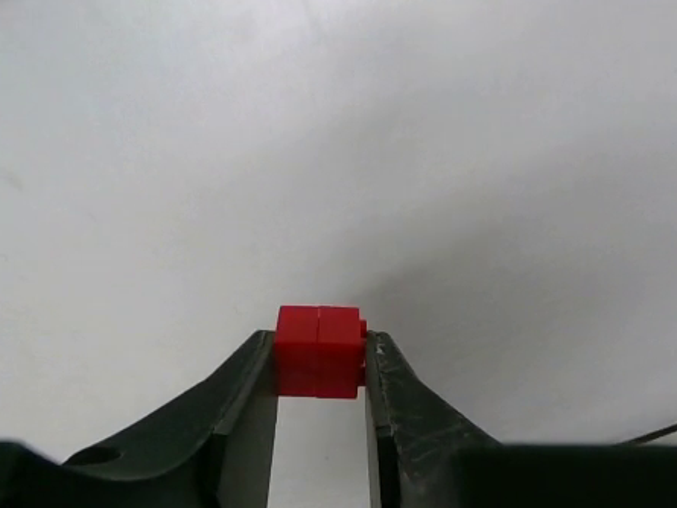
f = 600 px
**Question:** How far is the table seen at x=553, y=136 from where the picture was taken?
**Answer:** 199 mm.

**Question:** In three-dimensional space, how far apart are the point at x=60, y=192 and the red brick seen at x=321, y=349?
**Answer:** 135 mm.

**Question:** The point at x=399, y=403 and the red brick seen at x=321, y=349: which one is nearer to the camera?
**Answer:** The point at x=399, y=403.

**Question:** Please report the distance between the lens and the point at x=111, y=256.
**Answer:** 224 mm.

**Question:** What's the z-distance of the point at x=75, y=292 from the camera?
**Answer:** 230 mm.

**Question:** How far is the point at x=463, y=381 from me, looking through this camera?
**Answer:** 232 mm.

